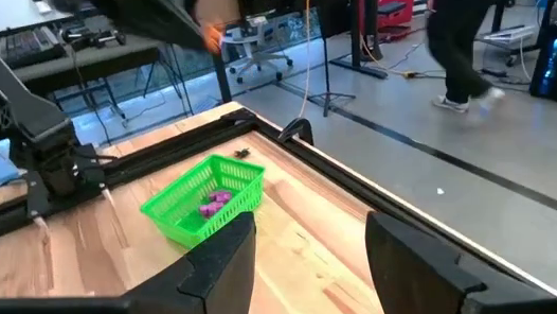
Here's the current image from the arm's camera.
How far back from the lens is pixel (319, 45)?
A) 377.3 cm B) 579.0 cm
A
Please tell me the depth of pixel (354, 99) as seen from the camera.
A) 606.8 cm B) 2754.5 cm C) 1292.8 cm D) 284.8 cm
D
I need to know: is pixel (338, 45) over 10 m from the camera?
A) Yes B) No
B
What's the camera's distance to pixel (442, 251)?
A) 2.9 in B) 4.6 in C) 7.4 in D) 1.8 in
A
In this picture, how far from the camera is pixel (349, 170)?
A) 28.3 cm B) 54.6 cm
B
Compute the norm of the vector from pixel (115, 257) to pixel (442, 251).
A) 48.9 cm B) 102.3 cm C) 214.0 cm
A
